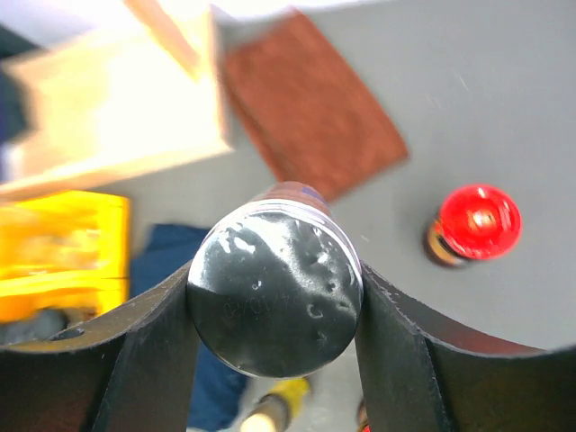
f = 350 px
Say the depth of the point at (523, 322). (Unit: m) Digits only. 0.400
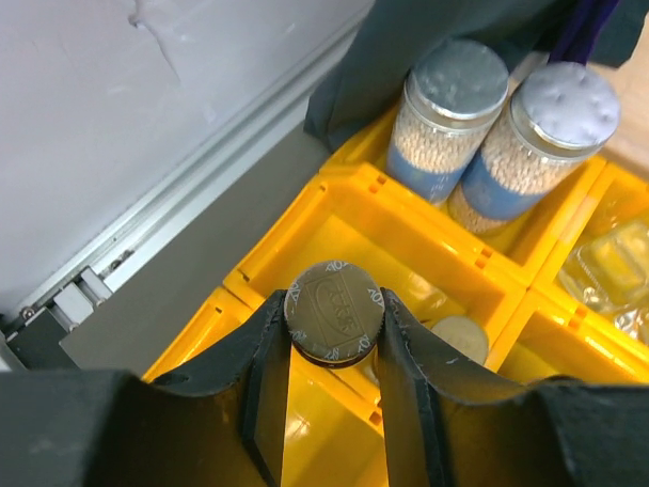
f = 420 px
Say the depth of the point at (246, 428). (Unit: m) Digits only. 0.075
